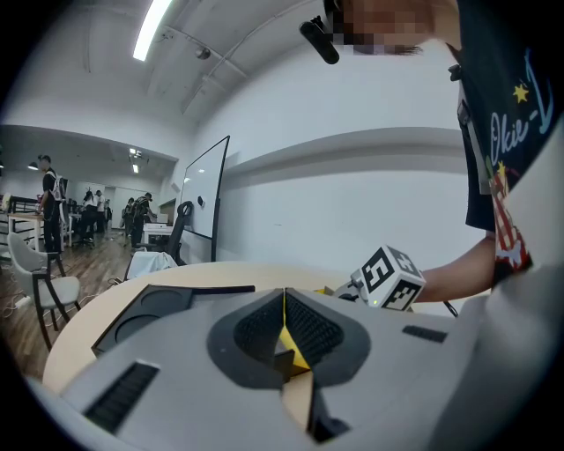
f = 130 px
Operator: Estimate the distance from the camera to the surface at 388,236. I need it in cm.
Robot: about 56.6 cm
Operator: Estimate the distance from the camera to the surface at 309,121. I need it in cm.
Robot: about 68.9 cm
Operator: Estimate the distance from the camera to the surface at 218,211. I need it in cm.
Robot: about 95.6 cm
Operator: Estimate the distance from the camera to the surface at 270,269. I need it in cm.
Robot: about 69.4 cm
Operator: Estimate the distance from the camera to the surface at 168,213. I need it in cm.
Robot: about 313.8 cm
